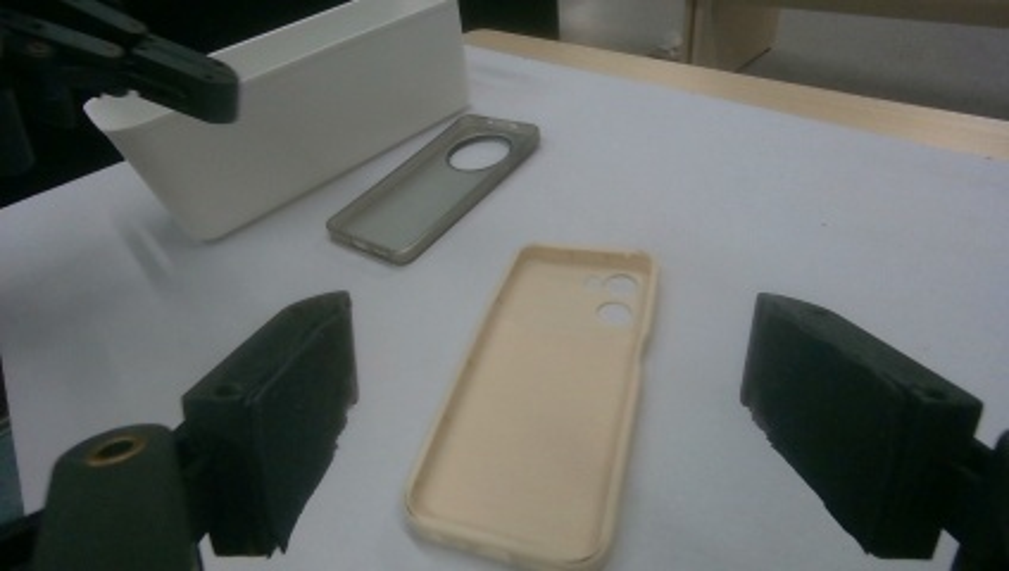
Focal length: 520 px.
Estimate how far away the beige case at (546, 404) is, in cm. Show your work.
True size ~ 8.2 cm
Edges: (453, 387), (634, 420)
Size in pixels = sqrt((634 - 453)**2 + (420 - 387)**2) = 184 px
Depth = focal length * true size / size in pixels = 520 * 8.2 / 184 = 23.2 cm
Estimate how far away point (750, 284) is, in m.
0.264
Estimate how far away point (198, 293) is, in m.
0.331
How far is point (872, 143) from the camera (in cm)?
33.8
